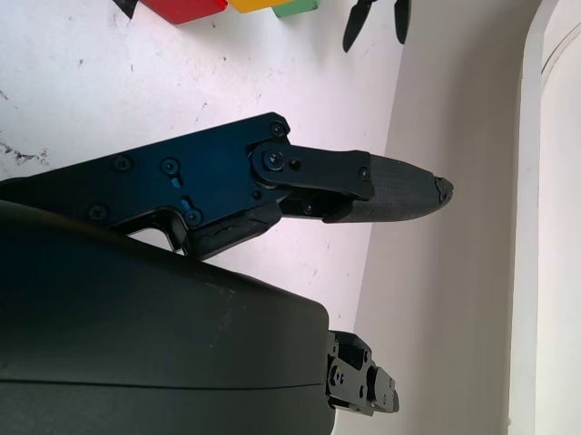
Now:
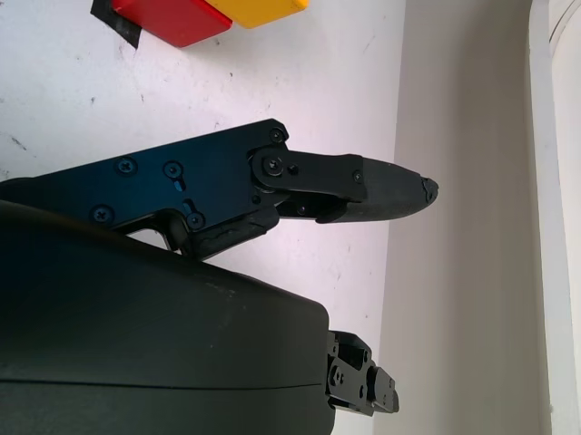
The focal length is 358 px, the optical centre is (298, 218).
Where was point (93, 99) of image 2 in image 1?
[81, 60]
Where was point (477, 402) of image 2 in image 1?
[440, 412]
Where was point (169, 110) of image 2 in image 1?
[158, 83]
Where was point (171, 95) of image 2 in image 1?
[161, 69]
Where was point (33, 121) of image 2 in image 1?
[17, 73]
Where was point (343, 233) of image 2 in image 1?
[323, 230]
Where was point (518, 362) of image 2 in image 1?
[484, 376]
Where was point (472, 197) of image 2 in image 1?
[455, 211]
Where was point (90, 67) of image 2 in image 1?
[82, 29]
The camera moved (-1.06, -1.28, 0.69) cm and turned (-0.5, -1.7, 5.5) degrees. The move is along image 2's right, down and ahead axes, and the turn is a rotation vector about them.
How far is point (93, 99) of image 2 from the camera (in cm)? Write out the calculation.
In image 1: (81, 60)
Lens distortion: small
With the camera's turn undone = (81, 60) rotated by (0.5, 1.7, -5.5) degrees = (81, 80)
Parallax in y = 80 − 99 = -19 px
Pixels from centre = 80 − 218 = -138 px
Depth = (focal length × move down − pixels from centre × move ahead) ÷ parallax = (358 × (-1.28) − (-138) × 0.69) ÷ (-19) = (-458.24 − (-95.22)) ÷ (-19) = -363.02 ÷ (-19) = 19.1 cm
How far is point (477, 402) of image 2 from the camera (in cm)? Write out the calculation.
In image 1: (440, 412)
Lens distortion: small
With the camera's turn undone = (440, 412) rotated by (0.5, 1.7, -5.5) degrees = (470, 395)
Parallax in x = 470 − 477 = -7 px, too small to triangulate
Depth ≈ 77.8 cm
